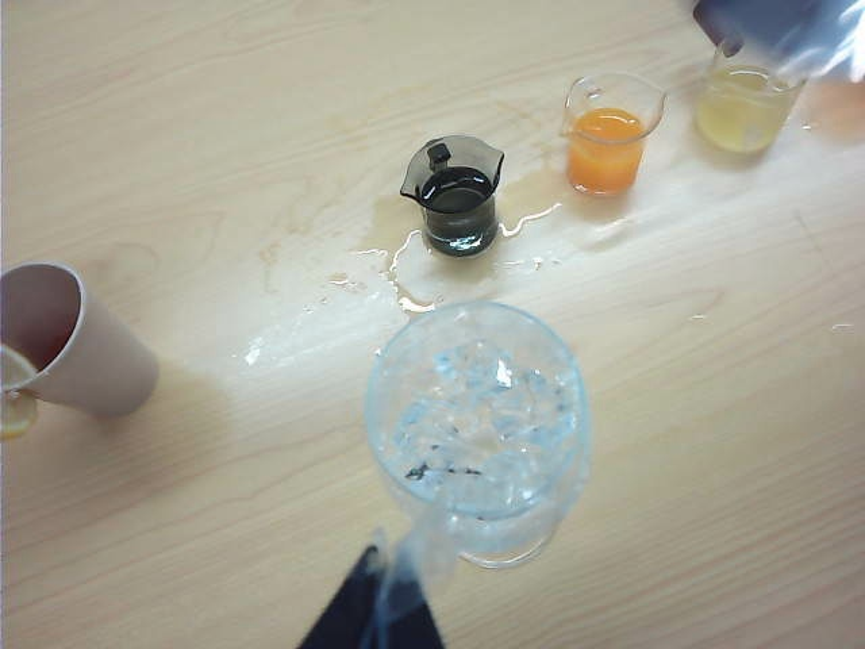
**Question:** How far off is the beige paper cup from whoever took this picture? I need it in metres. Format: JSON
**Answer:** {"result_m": 0.350}

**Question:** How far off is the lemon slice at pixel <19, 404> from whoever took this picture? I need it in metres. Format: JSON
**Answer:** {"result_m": 0.322}

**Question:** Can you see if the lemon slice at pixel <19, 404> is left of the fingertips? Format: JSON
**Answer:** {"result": true}

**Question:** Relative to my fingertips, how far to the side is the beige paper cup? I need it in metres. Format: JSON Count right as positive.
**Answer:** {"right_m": -0.191}

